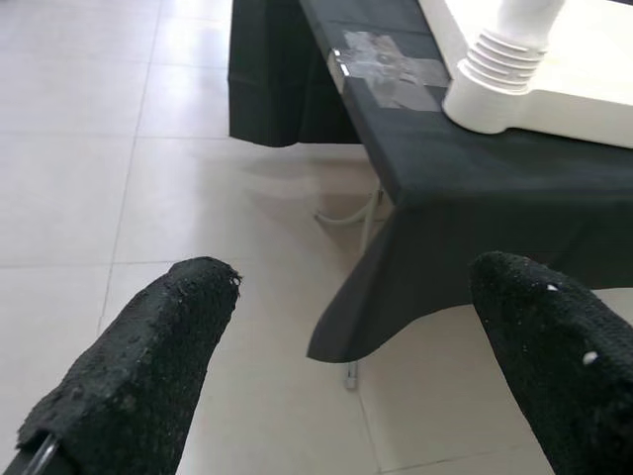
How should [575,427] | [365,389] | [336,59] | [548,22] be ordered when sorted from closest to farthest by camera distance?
1. [575,427]
2. [548,22]
3. [336,59]
4. [365,389]

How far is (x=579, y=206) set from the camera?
0.287 meters

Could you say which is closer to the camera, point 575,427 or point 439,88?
point 575,427

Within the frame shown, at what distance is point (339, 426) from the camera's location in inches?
33.82

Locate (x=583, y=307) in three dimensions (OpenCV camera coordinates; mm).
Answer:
(46, 12, 70)

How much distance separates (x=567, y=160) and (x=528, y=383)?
289 mm

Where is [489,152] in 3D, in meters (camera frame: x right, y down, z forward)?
(0.124, -0.062, 0.295)

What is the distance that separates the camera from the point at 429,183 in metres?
0.256

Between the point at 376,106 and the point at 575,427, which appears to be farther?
the point at 376,106

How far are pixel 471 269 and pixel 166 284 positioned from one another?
0.241 ft

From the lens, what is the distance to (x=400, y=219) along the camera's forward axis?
262 millimetres

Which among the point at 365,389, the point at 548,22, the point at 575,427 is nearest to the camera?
the point at 575,427

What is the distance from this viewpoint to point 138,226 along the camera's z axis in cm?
108.0

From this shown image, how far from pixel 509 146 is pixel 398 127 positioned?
0.290 feet

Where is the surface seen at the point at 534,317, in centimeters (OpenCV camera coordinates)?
(4.1, 1.5, 7.6)

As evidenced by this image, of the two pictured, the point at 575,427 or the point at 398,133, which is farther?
the point at 398,133

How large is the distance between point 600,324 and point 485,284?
0.030 m

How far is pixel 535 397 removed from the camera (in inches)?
2.94

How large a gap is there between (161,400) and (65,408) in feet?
0.047

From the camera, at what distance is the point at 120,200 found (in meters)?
1.130

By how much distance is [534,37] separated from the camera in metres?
0.269

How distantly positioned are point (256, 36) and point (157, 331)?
3.126 feet

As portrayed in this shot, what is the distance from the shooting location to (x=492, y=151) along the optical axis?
296mm
